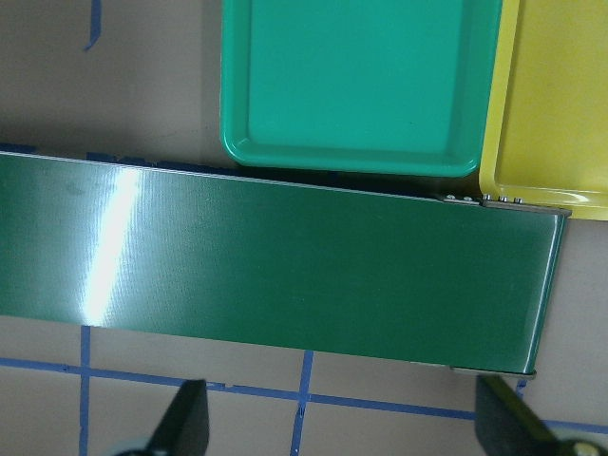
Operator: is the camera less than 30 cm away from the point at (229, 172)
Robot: no
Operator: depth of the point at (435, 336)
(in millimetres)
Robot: approx. 403 mm
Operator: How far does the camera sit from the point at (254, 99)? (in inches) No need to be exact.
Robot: approx. 17 in
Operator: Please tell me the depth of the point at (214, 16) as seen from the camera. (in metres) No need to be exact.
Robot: approx. 0.42 m
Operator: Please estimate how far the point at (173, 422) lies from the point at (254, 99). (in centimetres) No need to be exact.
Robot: approx. 36 cm
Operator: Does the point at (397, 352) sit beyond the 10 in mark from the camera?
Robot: yes
